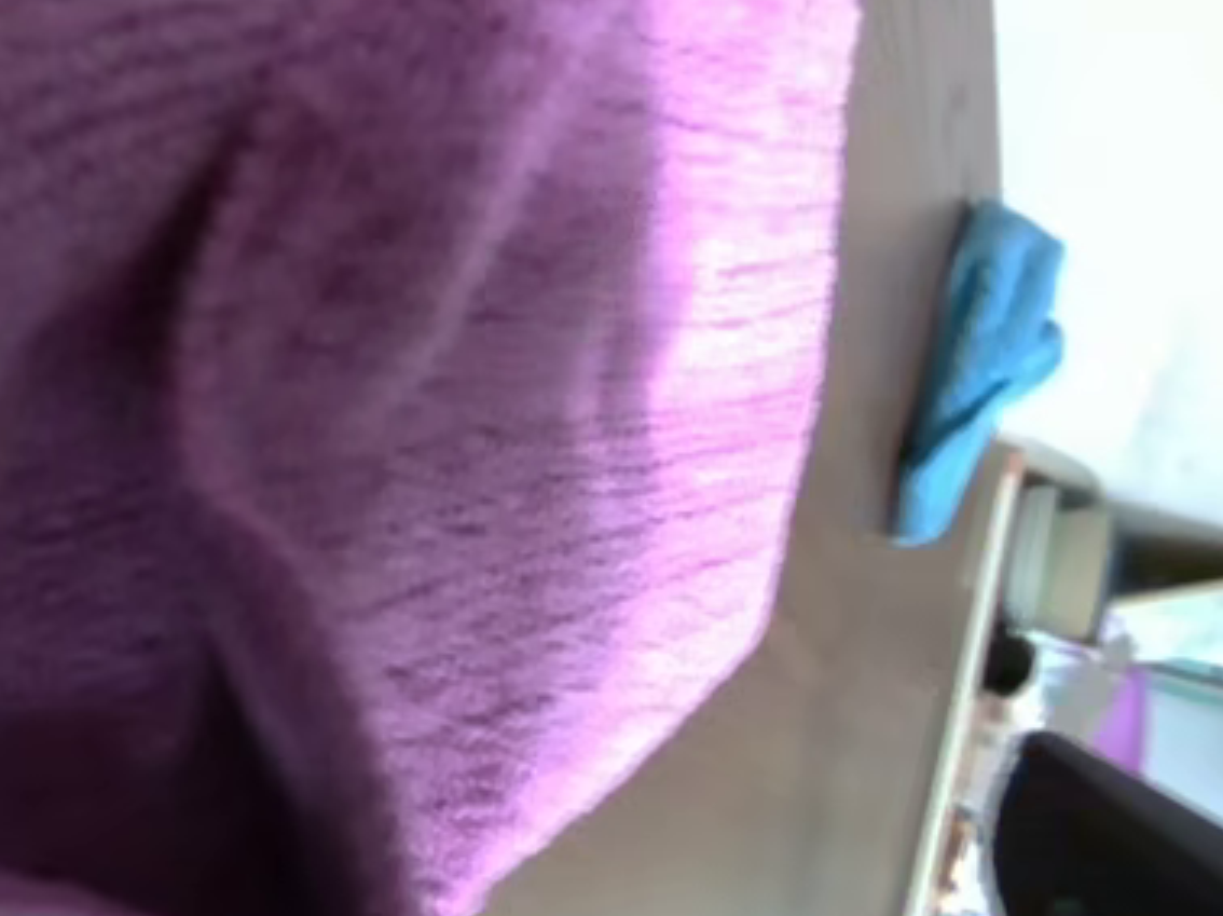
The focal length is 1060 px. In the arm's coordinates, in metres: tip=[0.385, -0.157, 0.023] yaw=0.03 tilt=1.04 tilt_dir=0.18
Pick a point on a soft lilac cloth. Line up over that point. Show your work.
Soft lilac cloth: at (101, 451)
Where the gripper would land: (190, 664)
Offset right in the image ≈ -0.020 m
Offset up in the image ≈ 0.034 m
Image right, in the arm's axes = (cos(yaw), sin(yaw)) = (cos(0.03), sin(0.03)) = (1.000, 0.030)
Image up, in the arm's axes = (-sin(yaw), cos(yaw)) = (-0.030, 1.000)
Move = offset right × image right + offset up × image up = -0.020 × (1.000, 0.030) + 0.034 × (-0.030, 1.000) = (-0.021, 0.033) m
Goal = tip + move = (0.385, -0.157) + (-0.021, 0.033) = (0.364, -0.124) m
Distance to move = √((-0.021)² + 0.033²) = 0.039 m
Lined up to begin with (within 0.02 m)? 0.039 ≥ 0.02, so no
